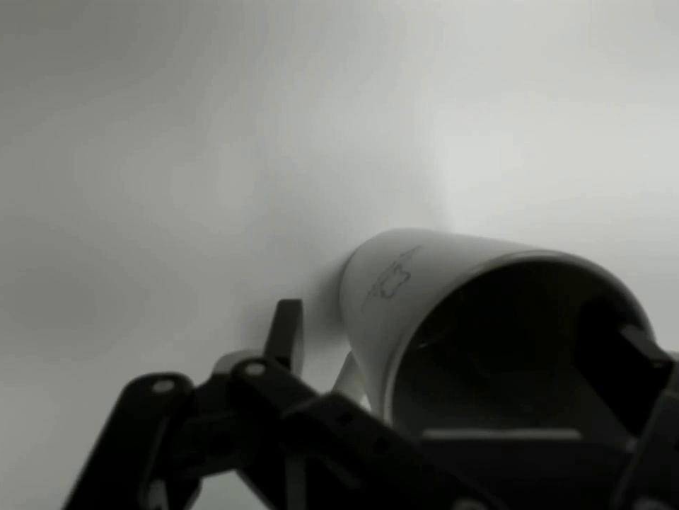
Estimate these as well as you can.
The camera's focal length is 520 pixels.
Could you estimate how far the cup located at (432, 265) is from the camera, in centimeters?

I'd say 16.6 centimetres.

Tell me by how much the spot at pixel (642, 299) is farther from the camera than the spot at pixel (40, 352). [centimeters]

5.0 centimetres farther.

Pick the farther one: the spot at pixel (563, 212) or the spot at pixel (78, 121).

The spot at pixel (563, 212) is the more distant one.

